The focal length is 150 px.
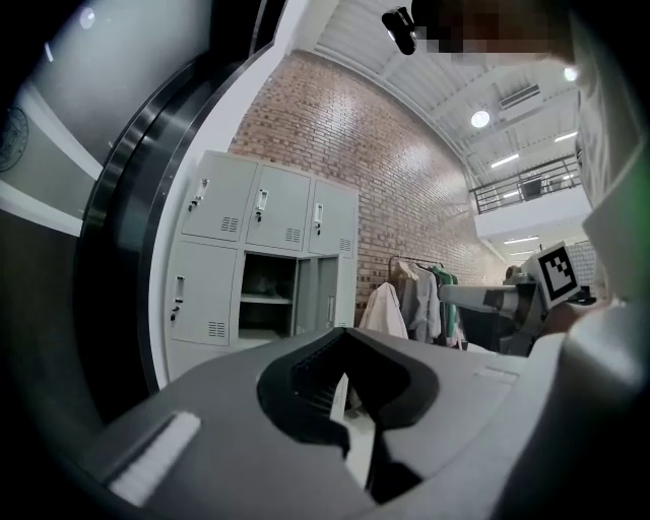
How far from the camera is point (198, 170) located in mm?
470

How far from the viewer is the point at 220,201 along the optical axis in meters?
0.510

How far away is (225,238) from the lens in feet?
1.666

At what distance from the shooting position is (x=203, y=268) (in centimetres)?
45.5

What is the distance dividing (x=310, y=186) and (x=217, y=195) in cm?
41.0

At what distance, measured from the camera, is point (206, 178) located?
1.595 ft

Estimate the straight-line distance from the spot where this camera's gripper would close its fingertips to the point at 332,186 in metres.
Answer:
0.766

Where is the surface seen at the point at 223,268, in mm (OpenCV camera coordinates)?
(-366, 45, 492)

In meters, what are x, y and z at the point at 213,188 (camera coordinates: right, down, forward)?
(-0.443, -0.269, 0.499)

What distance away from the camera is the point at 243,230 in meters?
0.543

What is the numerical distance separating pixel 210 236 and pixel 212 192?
179mm

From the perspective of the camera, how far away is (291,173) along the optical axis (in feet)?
2.173

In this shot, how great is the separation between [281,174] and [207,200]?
0.338 metres

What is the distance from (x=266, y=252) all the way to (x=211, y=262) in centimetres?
20.7

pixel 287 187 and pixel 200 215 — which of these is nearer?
pixel 200 215

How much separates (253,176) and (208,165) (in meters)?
0.202

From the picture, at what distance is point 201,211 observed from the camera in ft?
1.542

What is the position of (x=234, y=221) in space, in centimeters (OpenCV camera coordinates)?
(-35.0, -13.1, 52.9)

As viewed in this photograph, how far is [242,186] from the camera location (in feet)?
1.826

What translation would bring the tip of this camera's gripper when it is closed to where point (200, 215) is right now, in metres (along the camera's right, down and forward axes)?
(-0.472, -0.203, 0.357)

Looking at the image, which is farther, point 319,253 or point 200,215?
point 319,253

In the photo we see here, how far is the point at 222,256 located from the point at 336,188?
2.030 feet
